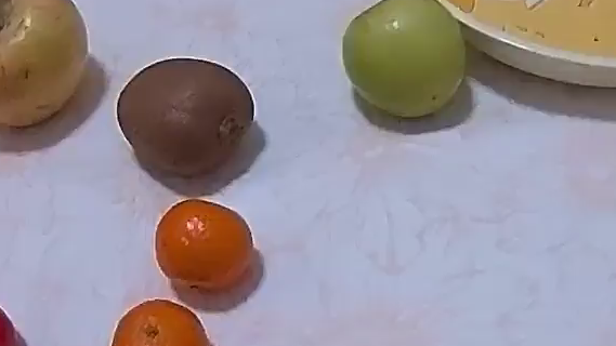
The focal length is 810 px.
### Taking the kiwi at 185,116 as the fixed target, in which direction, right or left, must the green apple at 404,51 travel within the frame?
left

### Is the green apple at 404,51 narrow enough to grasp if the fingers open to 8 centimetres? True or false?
True

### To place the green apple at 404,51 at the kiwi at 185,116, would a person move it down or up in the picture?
down

